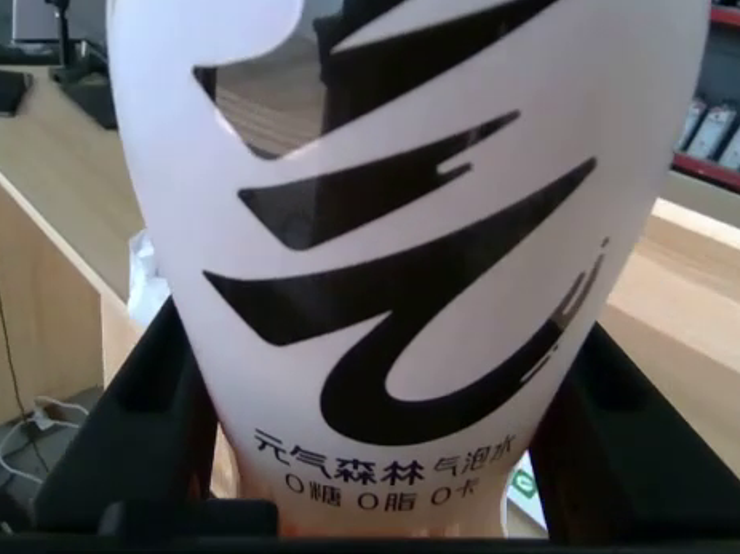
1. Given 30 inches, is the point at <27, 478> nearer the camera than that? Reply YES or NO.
NO.
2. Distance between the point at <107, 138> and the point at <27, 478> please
33.4 inches.
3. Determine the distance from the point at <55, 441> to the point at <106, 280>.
38.1 inches.
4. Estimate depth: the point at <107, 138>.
29.6 inches.
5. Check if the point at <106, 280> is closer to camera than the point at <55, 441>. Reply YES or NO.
YES.
